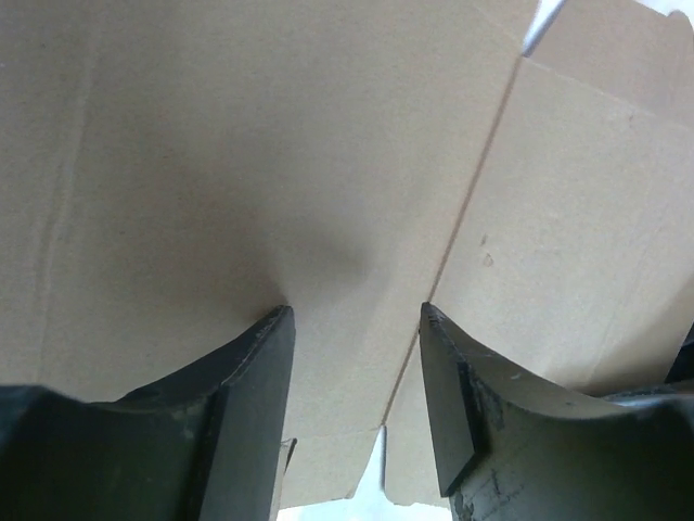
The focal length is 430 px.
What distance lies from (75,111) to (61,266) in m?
0.040

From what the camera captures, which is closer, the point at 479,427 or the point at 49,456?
the point at 49,456

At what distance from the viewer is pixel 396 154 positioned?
0.148 m

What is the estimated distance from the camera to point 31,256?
0.347 ft

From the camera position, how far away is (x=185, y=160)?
11.6 cm

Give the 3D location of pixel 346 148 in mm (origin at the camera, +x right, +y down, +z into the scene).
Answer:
(-2, -37, 138)

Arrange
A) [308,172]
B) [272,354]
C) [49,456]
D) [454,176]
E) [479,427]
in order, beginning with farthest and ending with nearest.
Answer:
1. [454,176]
2. [308,172]
3. [272,354]
4. [479,427]
5. [49,456]

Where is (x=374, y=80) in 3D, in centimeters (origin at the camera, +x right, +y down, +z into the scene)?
(0.7, -5.8, 13.5)

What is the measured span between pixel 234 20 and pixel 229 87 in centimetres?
1.7

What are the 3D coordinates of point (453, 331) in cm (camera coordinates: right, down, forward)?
(2.7, 1.9, 11.3)

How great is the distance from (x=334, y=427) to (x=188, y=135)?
13.0 cm

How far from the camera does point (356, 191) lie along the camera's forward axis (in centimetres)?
14.6

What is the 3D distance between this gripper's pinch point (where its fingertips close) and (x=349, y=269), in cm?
1.8

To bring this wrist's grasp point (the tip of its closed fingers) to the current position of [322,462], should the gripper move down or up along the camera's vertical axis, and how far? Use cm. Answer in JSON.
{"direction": "down", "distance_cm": 7.0}

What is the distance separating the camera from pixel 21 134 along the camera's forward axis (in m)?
0.097

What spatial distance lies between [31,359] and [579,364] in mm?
257

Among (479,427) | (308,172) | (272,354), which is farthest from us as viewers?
(308,172)

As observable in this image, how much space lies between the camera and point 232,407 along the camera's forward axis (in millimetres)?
77

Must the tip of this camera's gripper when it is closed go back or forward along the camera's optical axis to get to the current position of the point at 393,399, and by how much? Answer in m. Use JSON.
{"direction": "forward", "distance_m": 0.045}

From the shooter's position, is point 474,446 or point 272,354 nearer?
point 474,446

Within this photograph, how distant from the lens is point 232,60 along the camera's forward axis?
11.3 cm

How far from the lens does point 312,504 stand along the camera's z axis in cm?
19.2

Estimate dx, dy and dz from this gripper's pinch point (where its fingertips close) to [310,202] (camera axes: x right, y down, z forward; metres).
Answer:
(-0.015, -0.038, -0.010)

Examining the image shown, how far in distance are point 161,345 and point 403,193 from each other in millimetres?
97

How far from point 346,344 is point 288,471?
0.200ft

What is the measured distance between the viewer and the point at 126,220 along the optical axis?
0.114 meters

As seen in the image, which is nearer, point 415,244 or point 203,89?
point 203,89
